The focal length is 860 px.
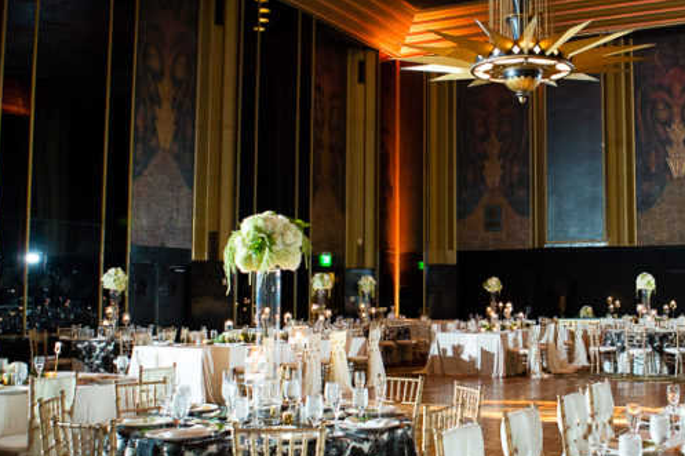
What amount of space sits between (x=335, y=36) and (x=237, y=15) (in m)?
3.28

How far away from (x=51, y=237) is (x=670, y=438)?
1016 cm

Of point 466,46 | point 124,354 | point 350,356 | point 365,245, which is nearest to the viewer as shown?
point 466,46

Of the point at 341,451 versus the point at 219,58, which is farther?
the point at 219,58

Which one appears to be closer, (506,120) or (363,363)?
(363,363)

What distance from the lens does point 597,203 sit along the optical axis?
62.8 feet

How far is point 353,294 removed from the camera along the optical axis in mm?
18366

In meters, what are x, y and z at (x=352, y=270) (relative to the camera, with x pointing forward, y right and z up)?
(18.43, 0.21, -0.92)

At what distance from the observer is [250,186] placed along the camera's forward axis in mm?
15925

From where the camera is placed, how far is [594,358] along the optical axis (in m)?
15.5

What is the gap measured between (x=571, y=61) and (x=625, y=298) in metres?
11.5

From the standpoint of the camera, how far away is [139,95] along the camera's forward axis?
13899 mm

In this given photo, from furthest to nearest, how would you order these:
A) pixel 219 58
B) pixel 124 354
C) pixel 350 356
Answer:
pixel 219 58 → pixel 350 356 → pixel 124 354

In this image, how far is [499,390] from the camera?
12436 millimetres

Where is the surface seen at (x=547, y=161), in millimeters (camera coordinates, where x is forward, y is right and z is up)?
(19839, 4789, 1541)

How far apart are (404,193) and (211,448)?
1671cm

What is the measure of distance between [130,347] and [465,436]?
8524 mm

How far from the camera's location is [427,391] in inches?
474

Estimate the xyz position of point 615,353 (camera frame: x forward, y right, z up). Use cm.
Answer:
(1563, 503, -231)

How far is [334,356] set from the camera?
11.1 m

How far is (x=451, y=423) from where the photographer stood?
4.52 metres

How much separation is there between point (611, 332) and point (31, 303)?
935 centimetres

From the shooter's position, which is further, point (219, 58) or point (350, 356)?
point (219, 58)
